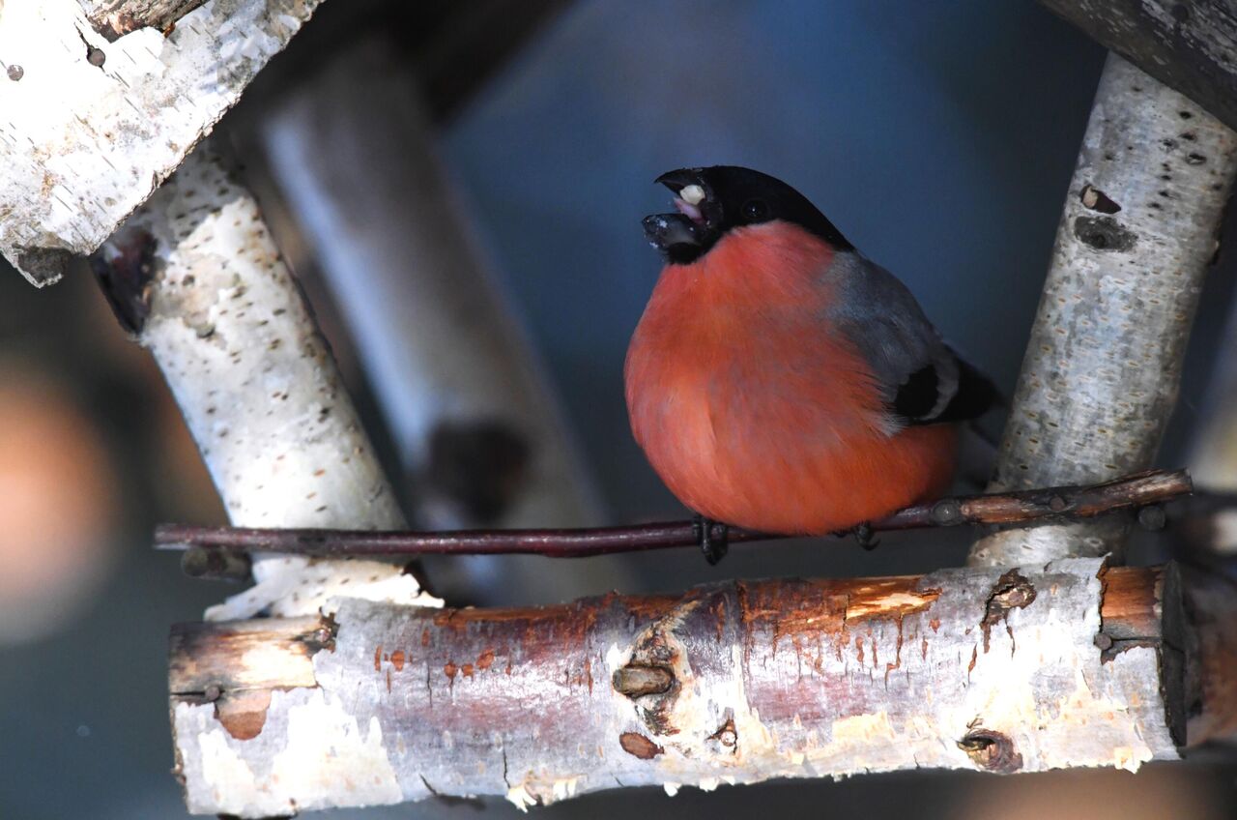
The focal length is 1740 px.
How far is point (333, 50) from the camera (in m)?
0.815
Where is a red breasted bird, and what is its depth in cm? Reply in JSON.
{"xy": [787, 366], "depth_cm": 56.5}
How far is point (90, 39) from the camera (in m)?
0.541
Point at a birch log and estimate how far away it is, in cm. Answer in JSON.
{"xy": [251, 384], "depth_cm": 64.3}
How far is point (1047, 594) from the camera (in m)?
0.546
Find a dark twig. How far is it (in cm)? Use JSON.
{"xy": [681, 529], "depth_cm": 61.3}
